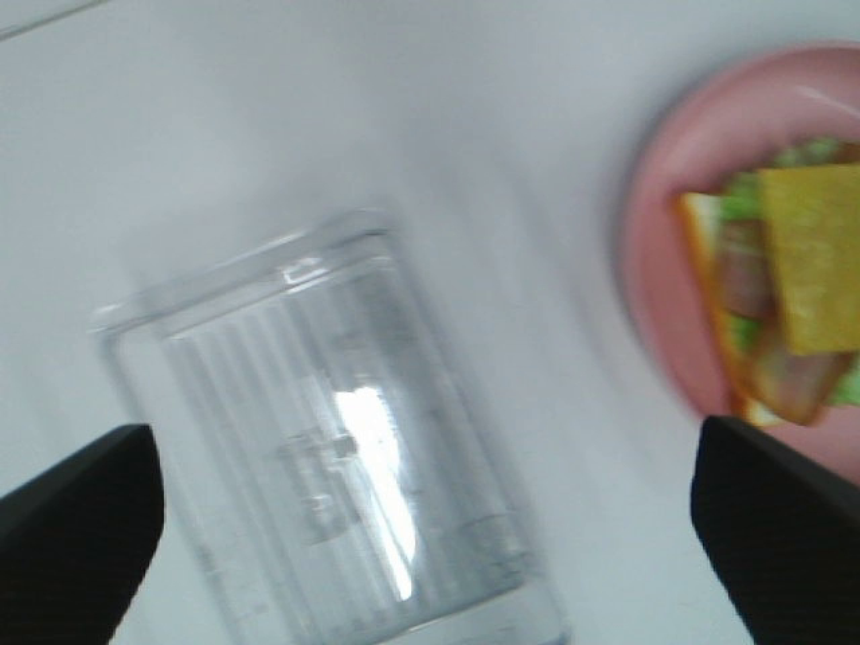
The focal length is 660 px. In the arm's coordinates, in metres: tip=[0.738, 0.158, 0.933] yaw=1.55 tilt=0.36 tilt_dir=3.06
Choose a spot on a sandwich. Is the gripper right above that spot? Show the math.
Sandwich: at (771, 241)
Where the gripper would land: (410, 355)
Offset right in the picture ≈ 0.157 m
Offset up in the picture ≈ 0.056 m
Picture right, in the arm's axes = (cos(yaw), sin(yaw)) = (cos(1.55), sin(1.55)) = (0.021, 1.000)
Picture up, in the arm's axes = (-sin(yaw), cos(yaw)) = (-1.000, 0.021)
Move = offset right × picture right + offset up × picture up = 0.157 × (0.021, 1.000) + 0.056 × (-1.000, 0.021) = (-0.053, 0.158) m
New position = tip + move = (0.738, 0.158) + (-0.053, 0.158) = (0.685, 0.316) m
Length of the move = √((-0.053)² + 0.158²) = 0.167 m
Lined up (within 0.02 m)? 0.167 ≥ 0.02, so no
